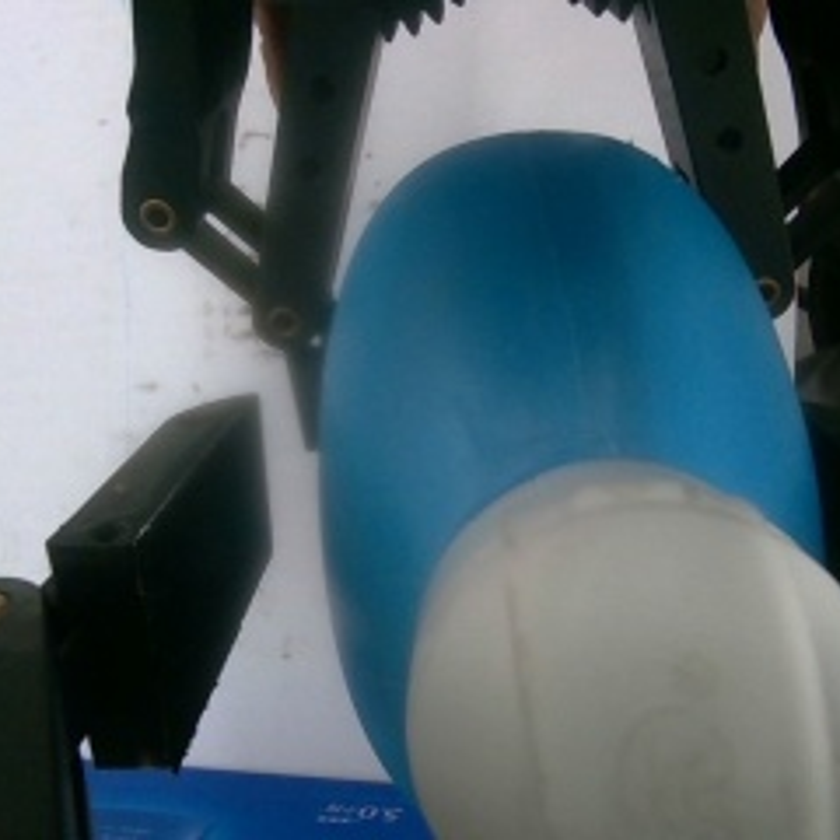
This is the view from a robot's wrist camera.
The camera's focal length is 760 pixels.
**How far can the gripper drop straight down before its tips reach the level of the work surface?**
The drop is 0.223 meters.

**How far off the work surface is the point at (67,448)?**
Its height is 0.000 meters.

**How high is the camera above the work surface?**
The camera is at 0.337 meters.

